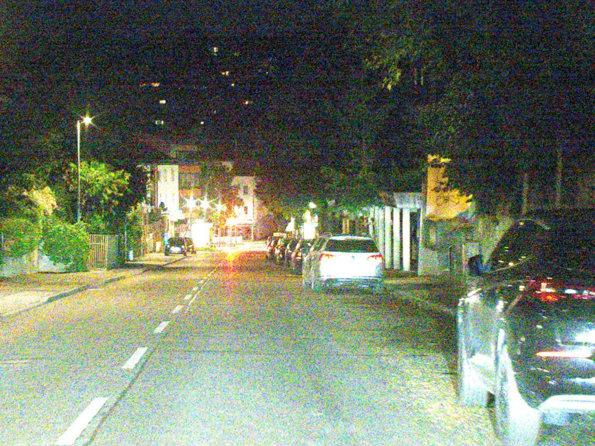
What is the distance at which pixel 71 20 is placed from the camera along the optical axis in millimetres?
72831

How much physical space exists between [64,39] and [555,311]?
64.7 metres

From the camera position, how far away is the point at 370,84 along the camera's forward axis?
64.2 metres

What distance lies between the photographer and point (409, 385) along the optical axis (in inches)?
616

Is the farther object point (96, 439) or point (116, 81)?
point (116, 81)

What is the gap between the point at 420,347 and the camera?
822 inches

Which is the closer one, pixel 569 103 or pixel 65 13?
pixel 569 103

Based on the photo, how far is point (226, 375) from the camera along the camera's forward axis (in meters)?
16.5

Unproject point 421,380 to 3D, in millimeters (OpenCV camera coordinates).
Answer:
(1229, 1546, 16280)

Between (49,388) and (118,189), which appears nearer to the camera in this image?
(49,388)

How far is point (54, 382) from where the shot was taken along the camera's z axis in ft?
52.2

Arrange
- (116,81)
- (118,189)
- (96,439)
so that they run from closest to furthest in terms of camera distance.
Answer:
(96,439) < (118,189) < (116,81)

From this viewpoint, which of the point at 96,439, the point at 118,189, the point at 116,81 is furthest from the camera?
the point at 116,81

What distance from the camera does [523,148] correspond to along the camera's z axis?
35.5 m

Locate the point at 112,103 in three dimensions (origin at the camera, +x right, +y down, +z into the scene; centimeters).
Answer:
(-814, -521, 7236)

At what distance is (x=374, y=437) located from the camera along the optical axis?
38.5 feet

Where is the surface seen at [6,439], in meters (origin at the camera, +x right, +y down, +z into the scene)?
(-2.05, 1.52, 11.57)

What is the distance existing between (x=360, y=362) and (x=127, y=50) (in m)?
55.5

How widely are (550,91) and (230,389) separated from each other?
14506 millimetres

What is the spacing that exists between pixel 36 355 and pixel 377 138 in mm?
51763

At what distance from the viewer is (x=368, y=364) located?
18008 mm

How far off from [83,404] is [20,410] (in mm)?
547

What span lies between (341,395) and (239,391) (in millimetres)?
927
